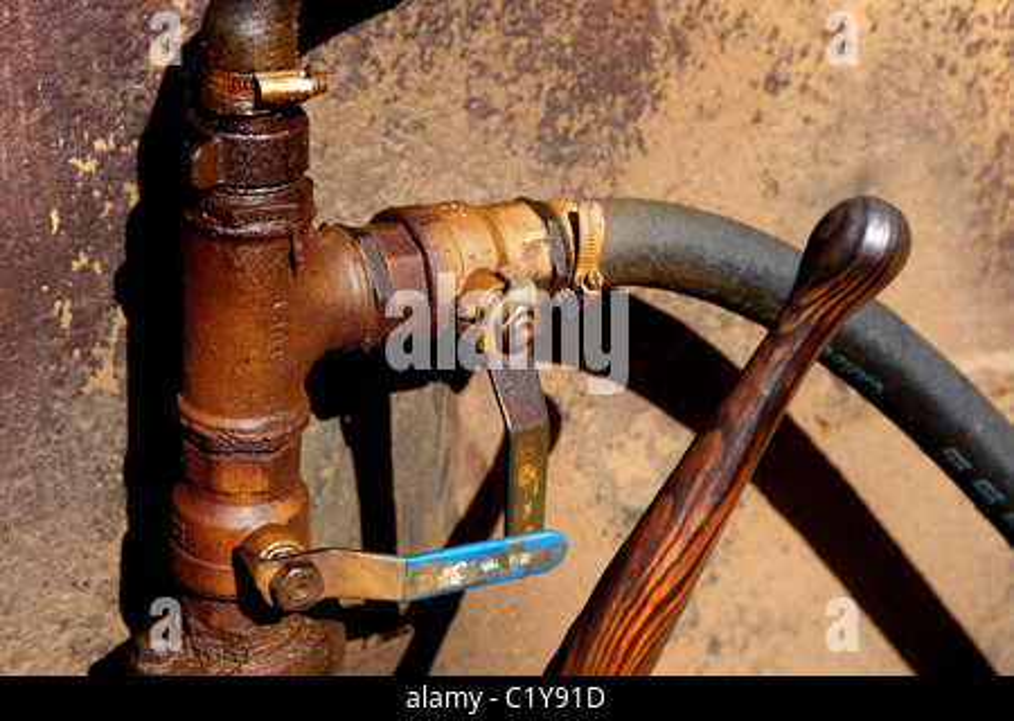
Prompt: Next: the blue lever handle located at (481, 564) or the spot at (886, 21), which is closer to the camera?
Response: the blue lever handle located at (481, 564)

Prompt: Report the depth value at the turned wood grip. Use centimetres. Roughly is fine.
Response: approximately 80 centimetres

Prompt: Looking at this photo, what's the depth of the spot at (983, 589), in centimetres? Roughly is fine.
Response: approximately 115 centimetres

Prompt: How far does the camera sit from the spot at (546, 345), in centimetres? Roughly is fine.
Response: approximately 94 centimetres

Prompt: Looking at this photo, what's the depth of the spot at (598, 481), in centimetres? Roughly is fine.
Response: approximately 101 centimetres

